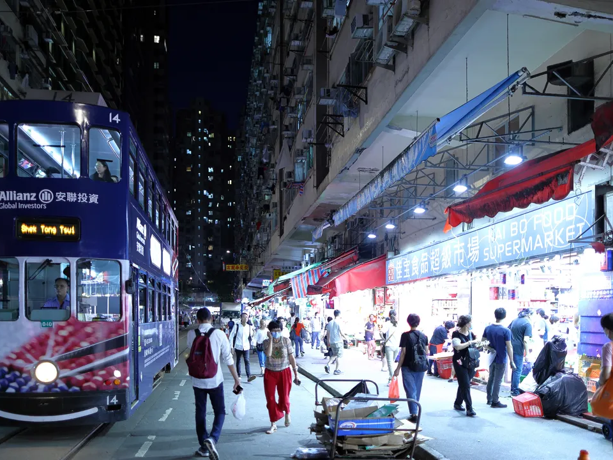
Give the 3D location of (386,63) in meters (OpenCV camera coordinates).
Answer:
(1.59, -3.30, 12.70)

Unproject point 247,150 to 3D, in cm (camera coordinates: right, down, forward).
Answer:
(-652, -877, 7041)

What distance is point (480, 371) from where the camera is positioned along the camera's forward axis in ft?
48.0

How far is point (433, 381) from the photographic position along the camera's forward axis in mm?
15258

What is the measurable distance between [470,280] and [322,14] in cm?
1032

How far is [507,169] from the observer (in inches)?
495

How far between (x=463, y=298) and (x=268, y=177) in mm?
28524

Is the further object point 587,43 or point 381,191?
point 381,191

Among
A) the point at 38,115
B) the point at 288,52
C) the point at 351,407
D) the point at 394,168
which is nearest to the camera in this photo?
the point at 351,407

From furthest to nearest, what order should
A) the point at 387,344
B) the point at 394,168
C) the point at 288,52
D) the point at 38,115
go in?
the point at 288,52
the point at 387,344
the point at 394,168
the point at 38,115

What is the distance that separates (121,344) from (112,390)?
0.63 m

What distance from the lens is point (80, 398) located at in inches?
336

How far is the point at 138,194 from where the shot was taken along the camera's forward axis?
10327 mm

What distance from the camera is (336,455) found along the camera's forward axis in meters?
6.41

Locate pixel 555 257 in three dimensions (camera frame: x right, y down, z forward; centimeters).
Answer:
(408, 44, 1052)

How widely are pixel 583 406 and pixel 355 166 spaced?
9368 millimetres

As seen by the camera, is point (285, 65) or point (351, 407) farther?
point (285, 65)

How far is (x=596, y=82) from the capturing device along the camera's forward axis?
952 centimetres

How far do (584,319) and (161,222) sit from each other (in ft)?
28.5

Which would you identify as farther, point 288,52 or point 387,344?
point 288,52

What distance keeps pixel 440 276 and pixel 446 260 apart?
2.70ft

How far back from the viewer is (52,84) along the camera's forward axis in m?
37.2

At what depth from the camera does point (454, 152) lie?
15493 millimetres
